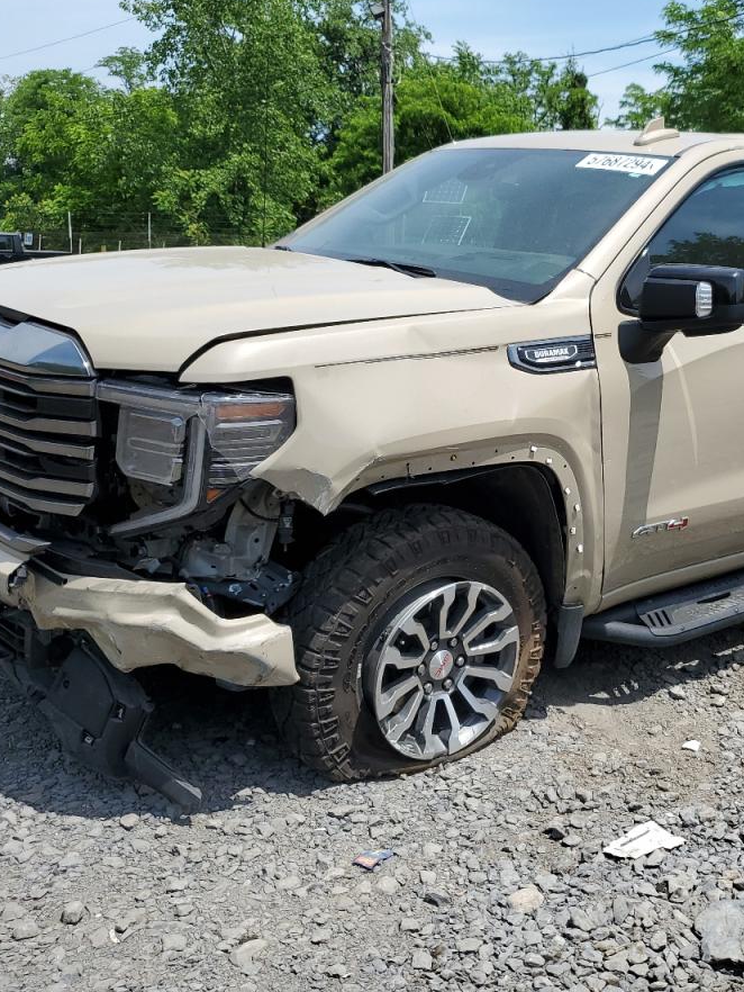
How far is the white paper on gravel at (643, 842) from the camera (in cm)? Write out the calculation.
Opposite edges: (602, 851), (670, 832)
Physical size ≈ 20.4 cm
Size in pixels = √((670 - 602)² + (851 - 832)²) = 71 px
Focal length ≈ 1130 px
Distance from the camera = focal length · physical size / size in pixels = 1130 · 20.4 / 71 = 324.7 cm
